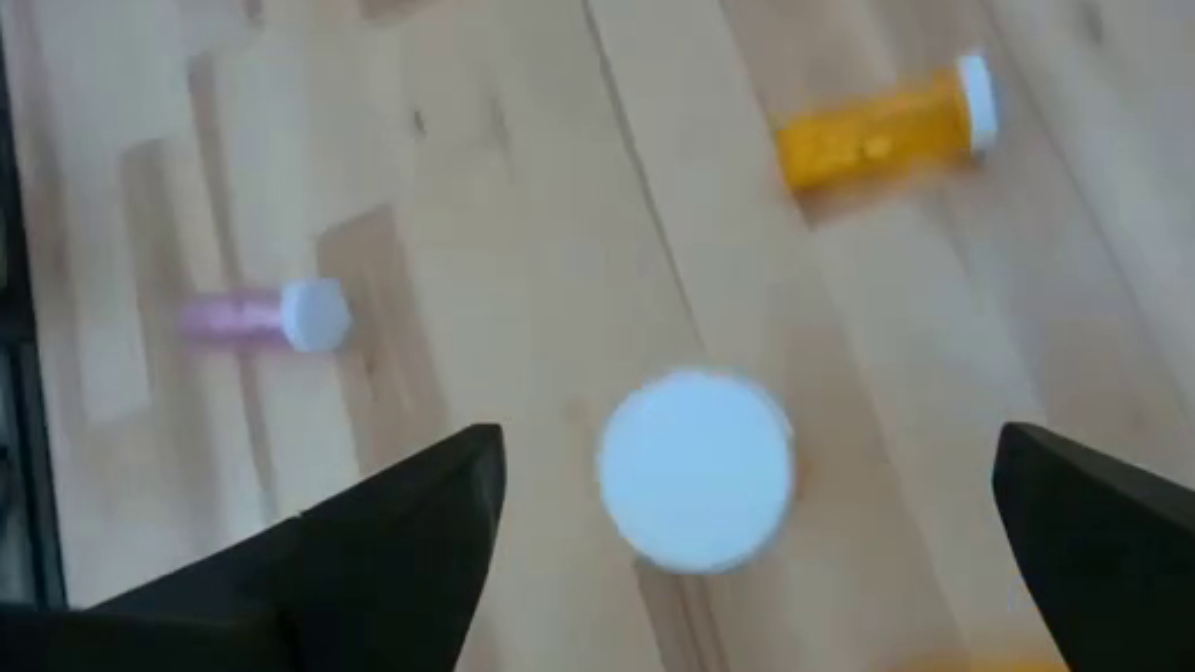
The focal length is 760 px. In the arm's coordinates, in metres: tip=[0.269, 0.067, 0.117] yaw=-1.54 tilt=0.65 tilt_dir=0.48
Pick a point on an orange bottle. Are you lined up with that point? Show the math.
Orange bottle: at (929, 123)
Where the gripper would land if it went straight down: (848, 475)
Gap right in the image ≈ 0.030 m
Gap up in the image ≈ 0.098 m
Image right, in the arm's axes = (cos(yaw), sin(yaw)) = (cos(-1.54), sin(-1.54)) = (0.031, -1.000)
Image up, in the arm's axes = (-sin(yaw), cos(yaw)) = (1.000, 0.031)
Move = gap right × image right + gap up × image up = 0.030 × (0.031, -1.000) + 0.098 × (1.000, 0.031) = (0.099, -0.027) m
New position = tip + move = (0.269, 0.067) + (0.099, -0.027) = (0.368, 0.040) m
Length of the move = √(0.099² + (-0.027)²) = 0.103 m
Lined up (within 0.02 m)? 0.103 ≥ 0.02, so no
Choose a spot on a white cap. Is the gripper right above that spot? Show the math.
White cap: at (698, 436)
Where the gripper would land if it went straight down: (848, 475)
Gap right in the image ≈ -0.025 m
Gap up in the image ≈ 0.007 m
Image right, in the arm's axes = (cos(yaw), sin(yaw)) = (cos(-1.54), sin(-1.54)) = (0.031, -1.000)
Image up, in the arm's axes = (-sin(yaw), cos(yaw)) = (1.000, 0.031)
Move = gap right × image right + gap up × image up = -0.025 × (0.031, -1.000) + 0.007 × (1.000, 0.031) = (0.006, 0.025) m
New position = tip + move = (0.269, 0.067) + (0.006, 0.025) = (0.275, 0.092) m
Length of the move = √(0.006² + 0.025²) = 0.026 m
Lined up (within 0.02 m)? 0.026 ≥ 0.02, so no
